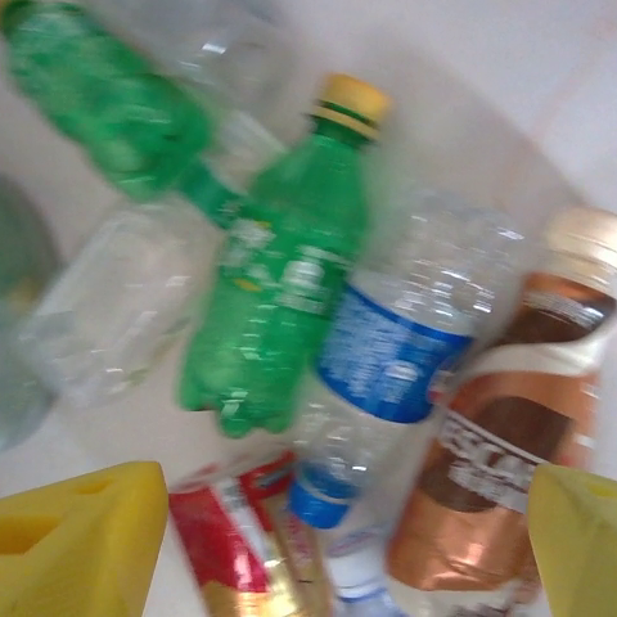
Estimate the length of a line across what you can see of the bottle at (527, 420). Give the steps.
Real size ≈ 5.0 cm
Edges: (453, 392), (590, 444)
Apparent size = sqrt((590 - 453)^2 + (444 - 392)^2) = 147 px
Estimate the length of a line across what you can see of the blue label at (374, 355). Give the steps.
Real size ≈ 4.3 cm
Edges: (329, 336), (430, 380)
Apparent size = sqrt((430 - 329)^2 + (380 - 336)^2) = 110 px
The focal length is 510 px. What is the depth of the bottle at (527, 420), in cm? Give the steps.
Distance from the camera = focal length * real size / apparent size = 510 * 5.0 / 147 = 17.3 cm
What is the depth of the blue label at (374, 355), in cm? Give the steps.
Distance from the camera = focal length * real size / apparent size = 510 * 4.3 / 110 = 19.9 cm
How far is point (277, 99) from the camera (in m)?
0.26
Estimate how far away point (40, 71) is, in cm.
24.9
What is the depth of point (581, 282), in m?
0.18
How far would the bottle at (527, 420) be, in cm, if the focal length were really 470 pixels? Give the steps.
Distance from the camera = focal length * real size / apparent size = 470 * 5.0 / 147 = 16.0 cm
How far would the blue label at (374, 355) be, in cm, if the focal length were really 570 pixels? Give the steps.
Distance from the camera = focal length * real size / apparent size = 570 * 4.3 / 110 = 22.3 cm
